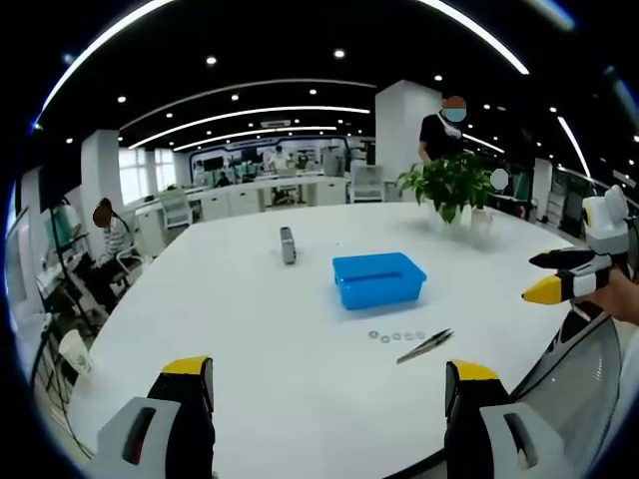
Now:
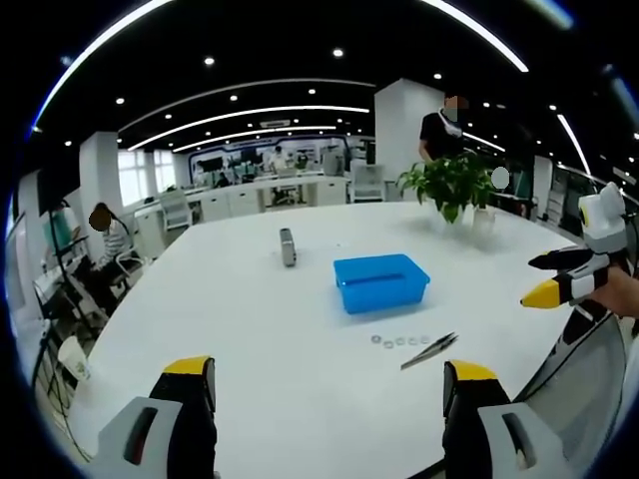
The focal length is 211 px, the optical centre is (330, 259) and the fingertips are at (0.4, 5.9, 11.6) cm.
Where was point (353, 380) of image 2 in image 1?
[351, 374]
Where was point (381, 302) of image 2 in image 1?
[379, 299]
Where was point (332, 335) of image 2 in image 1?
[330, 332]
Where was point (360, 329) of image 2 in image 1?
[358, 325]
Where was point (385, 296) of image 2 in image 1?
[383, 293]
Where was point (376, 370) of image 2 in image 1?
[373, 366]
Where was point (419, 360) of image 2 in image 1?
[415, 354]
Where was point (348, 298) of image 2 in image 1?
[347, 295]
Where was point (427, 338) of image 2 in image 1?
[423, 334]
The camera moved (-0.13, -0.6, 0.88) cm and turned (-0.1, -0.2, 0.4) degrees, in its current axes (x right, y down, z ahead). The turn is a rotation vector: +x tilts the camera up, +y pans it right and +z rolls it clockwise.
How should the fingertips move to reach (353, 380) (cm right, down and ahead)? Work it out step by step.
Same point in image 1: (351, 374)
Lens distortion: too large to triangulate
Depth by eye ≈ 24.4 cm
Right of the camera ≈ 3.1 cm
Down from the camera ≈ 16.0 cm
Offset = (right, down, depth) - fingertips = (3.1, 16.0, 24.4) - (0.4, 5.9, 11.6) = (2.7, 10.1, 12.8) cm
Between the fingers? no
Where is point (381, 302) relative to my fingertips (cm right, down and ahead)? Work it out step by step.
Same point in image 1: (379, 299)
Lens distortion: small
Corrected for the turn = (379, 299) rotated by (0.1, 0.2, -0.4) degrees = (380, 298)
Parallax in y = 298 - 302 = -4 px, too small to triangulate
Depth by eye ≈ 36.4 cm
Right of the camera ≈ 9.2 cm
Down from the camera ≈ 7.7 cm
Offset = (right, down, depth) - fingertips = (9.2, 7.7, 36.4) - (0.4, 5.9, 11.6) = (8.8, 1.8, 24.8) cm
Between the fingers? no
